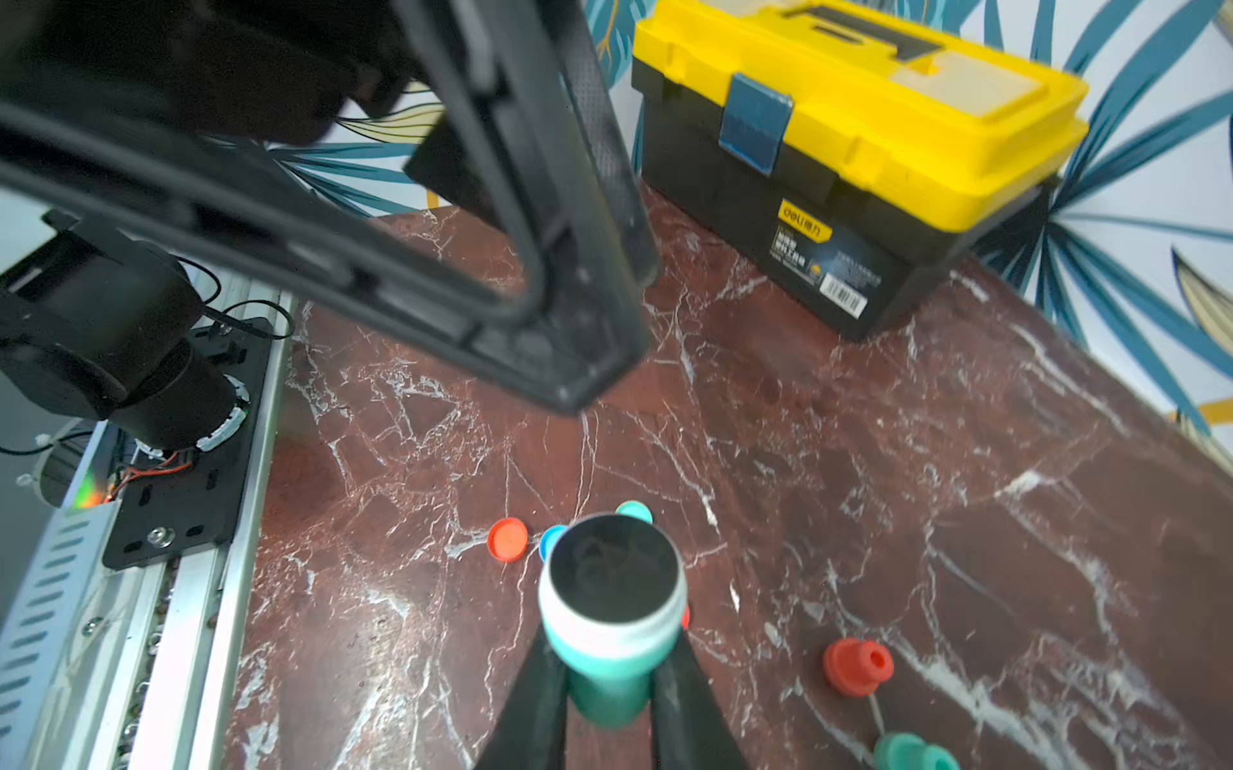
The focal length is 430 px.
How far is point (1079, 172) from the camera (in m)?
0.411
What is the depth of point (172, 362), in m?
0.285
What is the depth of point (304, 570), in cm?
28.5
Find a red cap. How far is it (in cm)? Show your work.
Pixel: (858, 664)
Edges: (823, 667), (893, 667)
Size in pixels = 893 - 823 = 70 px
Actual size ≈ 3.7 cm
Depth = focal length · actual size / size in pixels = 430 · 3.7 / 70 = 22.7 cm
